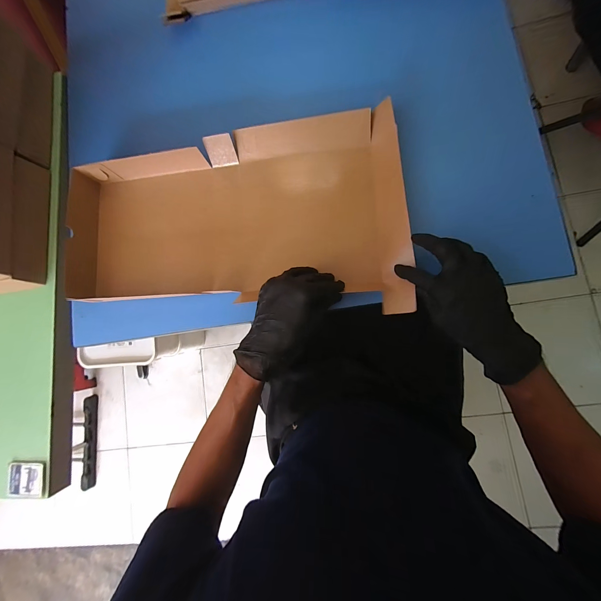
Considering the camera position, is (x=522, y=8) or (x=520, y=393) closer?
(x=520, y=393)

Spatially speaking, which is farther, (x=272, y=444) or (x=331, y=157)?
(x=272, y=444)

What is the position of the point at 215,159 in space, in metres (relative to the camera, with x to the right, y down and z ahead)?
(-0.146, -0.242, 0.449)

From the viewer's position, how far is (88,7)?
51.7 cm

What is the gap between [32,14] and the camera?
0.865m

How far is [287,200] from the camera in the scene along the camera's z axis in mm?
440

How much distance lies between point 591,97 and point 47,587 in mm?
2950

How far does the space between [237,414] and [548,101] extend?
1.642 metres

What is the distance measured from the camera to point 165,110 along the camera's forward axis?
546 millimetres

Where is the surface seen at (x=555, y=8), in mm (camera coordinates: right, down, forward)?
(1049, -1202, 1074)

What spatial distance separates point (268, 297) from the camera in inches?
13.01

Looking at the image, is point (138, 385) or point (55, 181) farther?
point (138, 385)

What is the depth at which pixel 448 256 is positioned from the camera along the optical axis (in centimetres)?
31.6

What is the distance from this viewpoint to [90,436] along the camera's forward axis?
120.3 cm

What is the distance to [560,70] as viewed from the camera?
1.050m

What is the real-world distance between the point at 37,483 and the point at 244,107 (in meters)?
0.829

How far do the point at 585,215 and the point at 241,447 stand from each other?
1.448 metres

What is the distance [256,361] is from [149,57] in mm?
624

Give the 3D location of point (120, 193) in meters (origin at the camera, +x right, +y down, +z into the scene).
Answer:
(-0.339, -0.201, 0.491)

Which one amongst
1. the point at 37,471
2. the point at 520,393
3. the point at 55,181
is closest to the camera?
the point at 520,393

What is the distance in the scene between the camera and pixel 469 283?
0.997ft

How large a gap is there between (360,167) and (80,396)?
4.921 ft

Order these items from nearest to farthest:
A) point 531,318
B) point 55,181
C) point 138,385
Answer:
point 55,181 → point 531,318 → point 138,385
